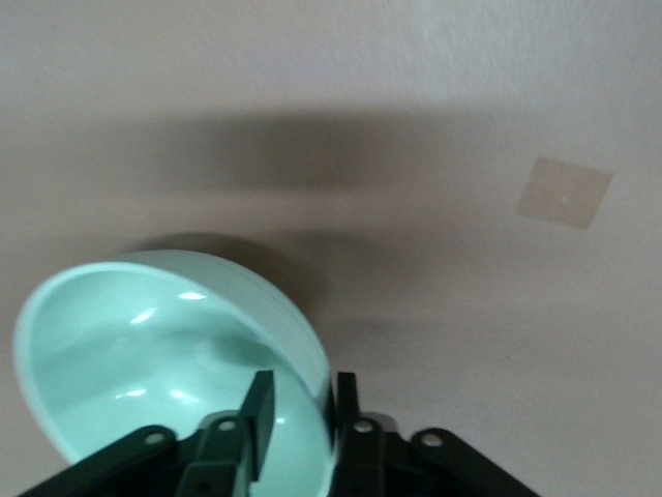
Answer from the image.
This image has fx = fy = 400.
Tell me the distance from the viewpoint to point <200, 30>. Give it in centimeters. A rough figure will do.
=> Close to 15 centimeters.
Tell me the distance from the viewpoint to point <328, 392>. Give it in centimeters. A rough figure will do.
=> Close to 15 centimeters.
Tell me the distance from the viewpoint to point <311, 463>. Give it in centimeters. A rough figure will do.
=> Close to 17 centimeters.
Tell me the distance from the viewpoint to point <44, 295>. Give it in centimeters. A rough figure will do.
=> Close to 14 centimeters.
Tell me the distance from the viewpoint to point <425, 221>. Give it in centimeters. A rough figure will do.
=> Close to 17 centimeters.
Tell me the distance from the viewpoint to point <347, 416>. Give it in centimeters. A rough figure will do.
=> Close to 12 centimeters.
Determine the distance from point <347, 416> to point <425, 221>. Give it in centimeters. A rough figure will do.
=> It's about 8 centimeters.
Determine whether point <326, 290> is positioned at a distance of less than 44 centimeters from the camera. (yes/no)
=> yes
